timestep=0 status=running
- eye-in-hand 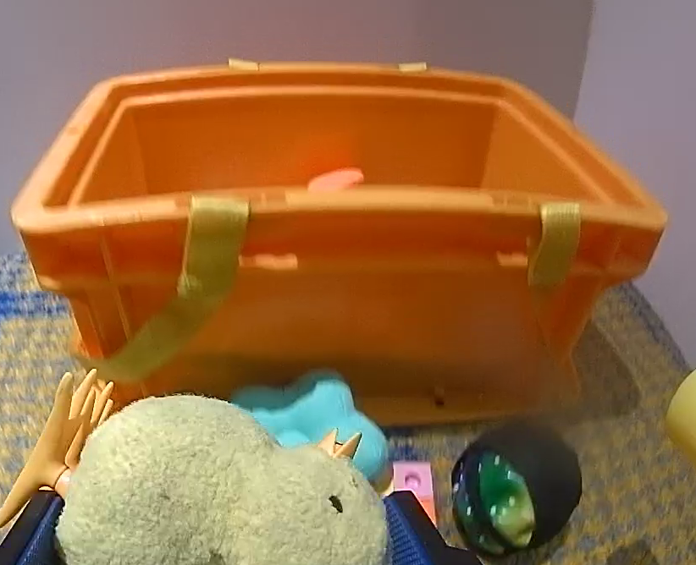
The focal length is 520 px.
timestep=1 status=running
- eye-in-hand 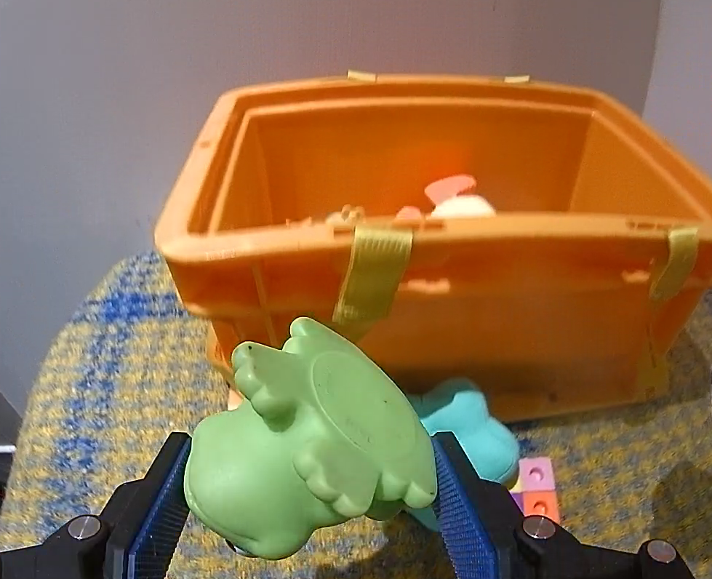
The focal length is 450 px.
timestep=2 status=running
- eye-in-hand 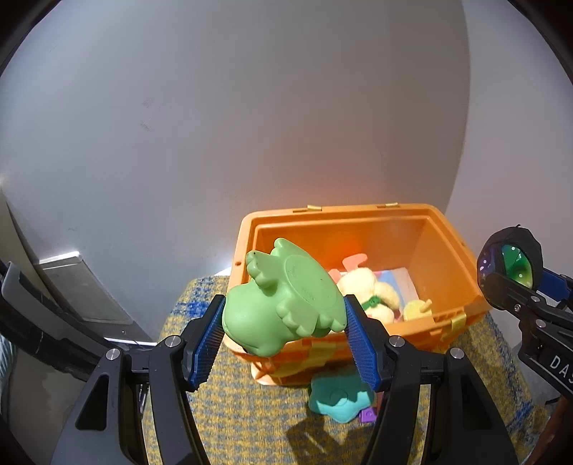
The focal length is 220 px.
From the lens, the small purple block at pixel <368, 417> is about 190 mm away.
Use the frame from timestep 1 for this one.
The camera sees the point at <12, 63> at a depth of 269 mm.
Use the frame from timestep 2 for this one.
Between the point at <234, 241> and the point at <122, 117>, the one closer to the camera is the point at <122, 117>.
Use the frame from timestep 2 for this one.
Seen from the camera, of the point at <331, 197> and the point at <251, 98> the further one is the point at <331, 197>.
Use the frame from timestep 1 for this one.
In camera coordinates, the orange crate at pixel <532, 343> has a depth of 233 mm.
